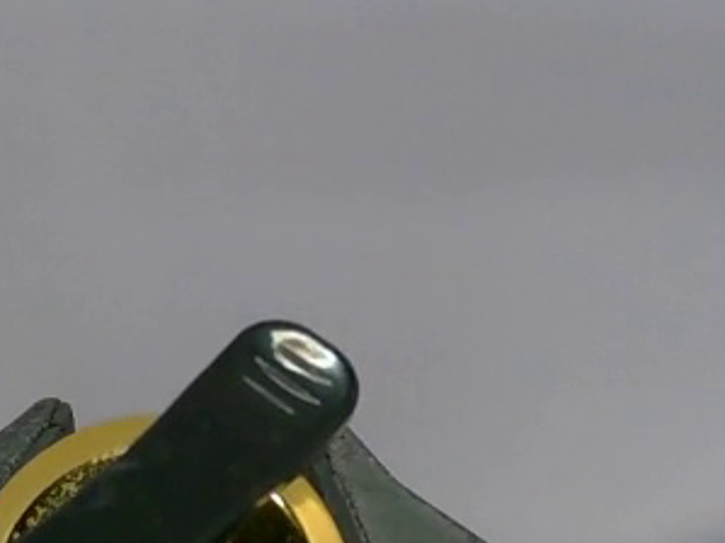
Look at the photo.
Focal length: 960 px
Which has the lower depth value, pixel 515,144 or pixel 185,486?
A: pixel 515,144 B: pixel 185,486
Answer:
B
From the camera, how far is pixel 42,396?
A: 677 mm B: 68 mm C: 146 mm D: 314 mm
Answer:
D
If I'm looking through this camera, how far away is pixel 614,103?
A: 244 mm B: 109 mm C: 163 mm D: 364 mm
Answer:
D
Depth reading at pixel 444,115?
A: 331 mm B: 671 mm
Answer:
A
